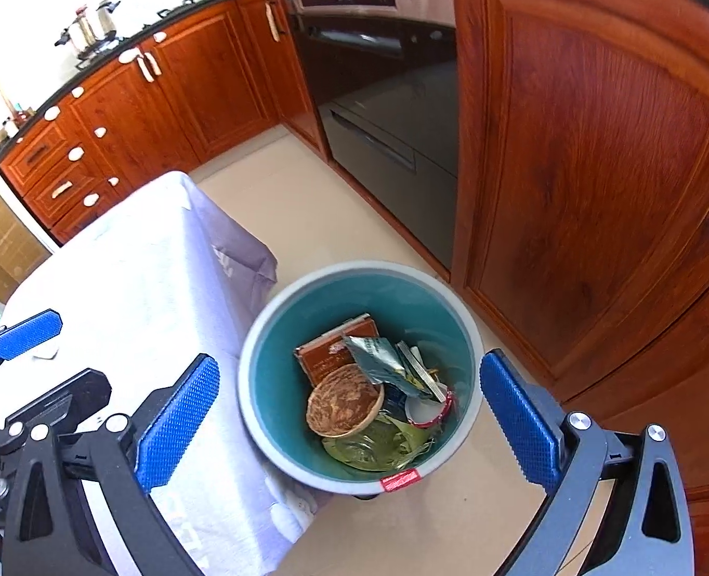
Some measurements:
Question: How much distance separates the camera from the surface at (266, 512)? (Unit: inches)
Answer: about 8.1 inches

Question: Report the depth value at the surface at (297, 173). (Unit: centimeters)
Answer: about 116.3 centimeters

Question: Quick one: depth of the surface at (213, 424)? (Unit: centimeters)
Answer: about 22.0 centimeters

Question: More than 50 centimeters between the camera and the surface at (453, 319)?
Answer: no

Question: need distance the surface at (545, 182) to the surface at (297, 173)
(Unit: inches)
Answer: about 40.1 inches

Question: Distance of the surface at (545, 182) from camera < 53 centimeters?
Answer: yes

